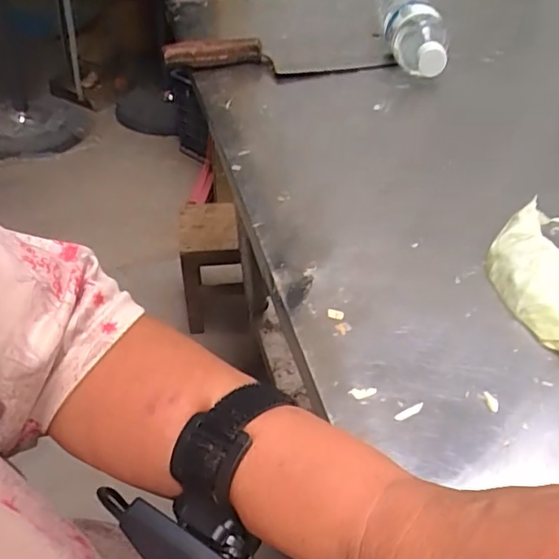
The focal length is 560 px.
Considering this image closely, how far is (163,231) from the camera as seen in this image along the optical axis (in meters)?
2.094

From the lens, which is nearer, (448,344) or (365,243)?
(448,344)

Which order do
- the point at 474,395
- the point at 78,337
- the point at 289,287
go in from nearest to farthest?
1. the point at 78,337
2. the point at 474,395
3. the point at 289,287

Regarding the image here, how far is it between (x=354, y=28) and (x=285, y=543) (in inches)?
28.45

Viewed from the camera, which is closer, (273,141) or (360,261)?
(360,261)

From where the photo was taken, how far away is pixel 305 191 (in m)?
0.476

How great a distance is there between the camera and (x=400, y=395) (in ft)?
1.040

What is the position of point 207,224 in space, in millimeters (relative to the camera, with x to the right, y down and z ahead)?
(-170, -128, 1341)

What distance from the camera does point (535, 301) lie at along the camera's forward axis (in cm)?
35.7

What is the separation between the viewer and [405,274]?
0.396 m

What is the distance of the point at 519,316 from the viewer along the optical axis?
1.187 ft

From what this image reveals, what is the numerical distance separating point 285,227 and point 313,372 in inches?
5.77

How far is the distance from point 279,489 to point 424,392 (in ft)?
0.401

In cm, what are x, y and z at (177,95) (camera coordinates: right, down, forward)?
(-39.6, -71.5, 224.8)

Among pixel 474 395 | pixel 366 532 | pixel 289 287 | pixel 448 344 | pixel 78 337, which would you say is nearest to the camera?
pixel 366 532

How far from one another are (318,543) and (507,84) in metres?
0.713

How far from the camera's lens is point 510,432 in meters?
0.295

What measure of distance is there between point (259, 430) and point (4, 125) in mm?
2293

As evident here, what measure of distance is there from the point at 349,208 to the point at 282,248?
0.071 meters

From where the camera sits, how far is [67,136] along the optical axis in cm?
208.5

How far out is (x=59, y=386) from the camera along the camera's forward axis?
11.15 inches

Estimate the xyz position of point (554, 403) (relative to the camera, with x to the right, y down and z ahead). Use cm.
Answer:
(15.9, 7.2, 31.3)

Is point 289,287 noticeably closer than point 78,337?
No
